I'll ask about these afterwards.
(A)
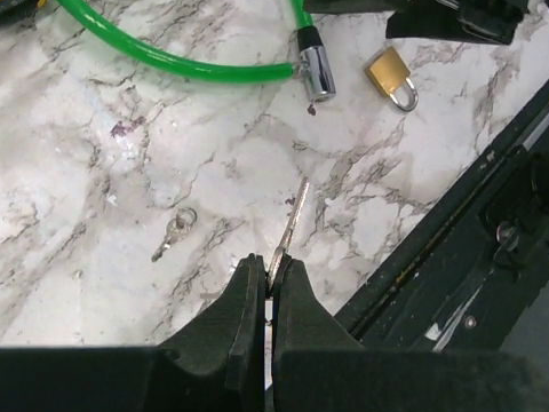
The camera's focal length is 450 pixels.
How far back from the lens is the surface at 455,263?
roughly 418 mm
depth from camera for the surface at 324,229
roughly 364 mm
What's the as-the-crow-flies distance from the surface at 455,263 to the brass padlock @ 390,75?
roughly 186 mm
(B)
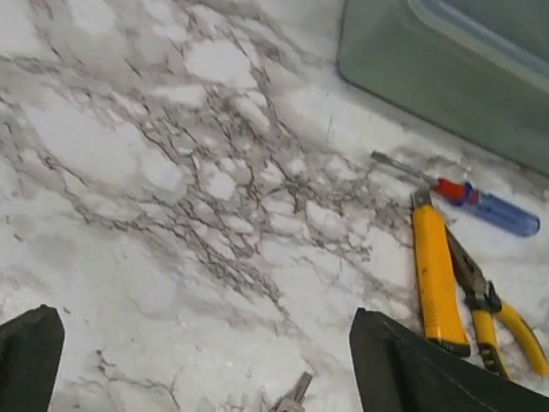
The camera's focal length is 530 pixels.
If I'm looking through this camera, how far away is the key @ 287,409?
roughly 365 mm
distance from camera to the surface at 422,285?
roughly 438 mm
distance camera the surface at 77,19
roughly 372 mm
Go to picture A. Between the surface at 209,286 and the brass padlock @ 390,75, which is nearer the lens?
the surface at 209,286
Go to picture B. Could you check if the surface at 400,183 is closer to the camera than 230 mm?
no
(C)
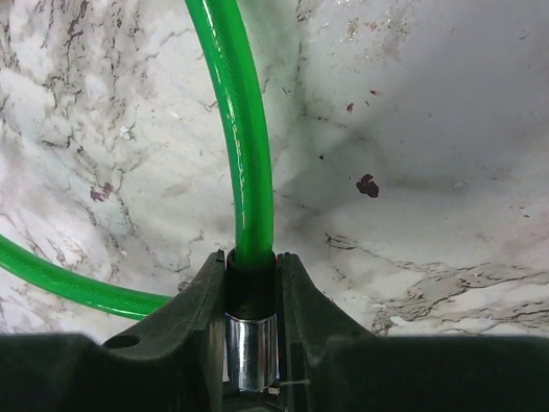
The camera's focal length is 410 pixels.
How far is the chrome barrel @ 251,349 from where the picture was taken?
roughly 137 mm
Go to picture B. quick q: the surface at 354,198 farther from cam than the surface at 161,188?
yes
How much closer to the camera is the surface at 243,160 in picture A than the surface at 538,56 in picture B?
57 mm
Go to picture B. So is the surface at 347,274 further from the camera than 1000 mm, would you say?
no
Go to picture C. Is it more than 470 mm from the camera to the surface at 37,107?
no
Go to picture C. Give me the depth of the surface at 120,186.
roughly 206 mm
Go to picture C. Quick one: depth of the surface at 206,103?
roughly 147 mm
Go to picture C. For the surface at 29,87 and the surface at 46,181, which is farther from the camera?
the surface at 46,181
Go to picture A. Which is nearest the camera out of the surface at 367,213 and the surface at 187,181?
the surface at 187,181
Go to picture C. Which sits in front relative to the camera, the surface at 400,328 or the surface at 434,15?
the surface at 434,15
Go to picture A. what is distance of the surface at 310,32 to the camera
roughly 360 mm
